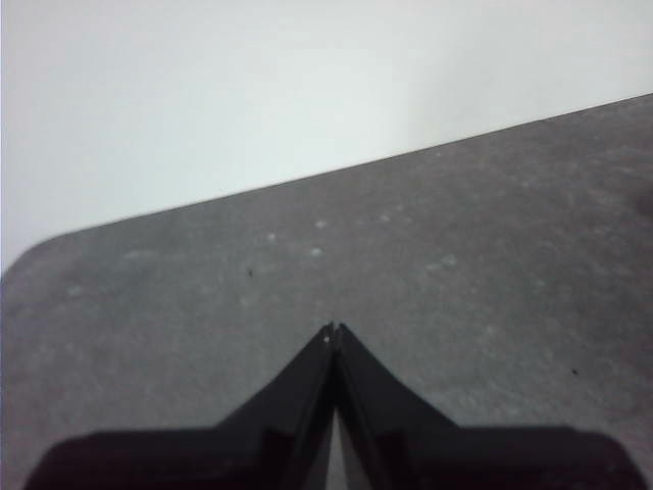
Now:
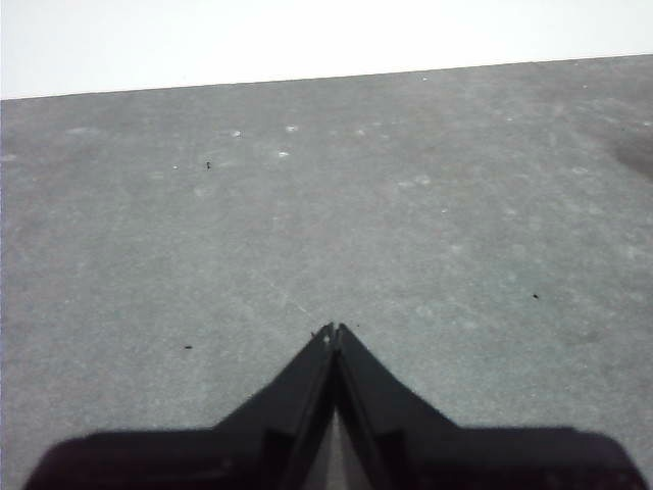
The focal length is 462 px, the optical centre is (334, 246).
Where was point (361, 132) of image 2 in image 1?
[386, 218]
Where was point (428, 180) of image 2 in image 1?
[454, 259]
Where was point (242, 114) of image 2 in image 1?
[275, 217]
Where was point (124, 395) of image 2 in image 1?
out of view
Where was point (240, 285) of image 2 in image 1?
hidden
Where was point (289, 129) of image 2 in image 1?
[319, 225]
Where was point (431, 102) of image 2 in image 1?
[447, 178]
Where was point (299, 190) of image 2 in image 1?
[334, 286]
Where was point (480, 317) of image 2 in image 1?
[522, 402]
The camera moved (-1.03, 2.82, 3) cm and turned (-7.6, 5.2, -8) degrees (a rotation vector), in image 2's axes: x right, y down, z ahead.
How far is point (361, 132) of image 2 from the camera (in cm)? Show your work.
Same point in image 1: (386, 218)
Lens distortion: small
Corrected for the turn = (386, 218) rotated by (7.6, -5.2, 8) degrees = (352, 161)
Parallax in y = 161 - 132 = 29 px
Pixels from centre = 161 - 246 = -85 px
Depth = (focal length * move down - pixels from centre * move ahead) / parallax = (462 * 2.82 - (-85) * 3) / 29 = (1302.84 - (-255)) / 29 = 1557.84 / 29 = 53.7 cm
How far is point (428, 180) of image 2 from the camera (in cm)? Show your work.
Same point in image 1: (454, 259)
Lens distortion: small
Corrected for the turn = (454, 259) rotated by (7.6, -5.2, 8) degrees = (412, 212)
Parallax in y = 212 - 180 = 32 px
Pixels from centre = 212 - 246 = -34 px
Depth = (focal length * move down - pixels from centre * move ahead) / parallax = (462 * 2.82 - (-34) * 3) / 32 = (1302.84 - (-102)) / 32 = 1404.84 / 32 = 43.9 cm
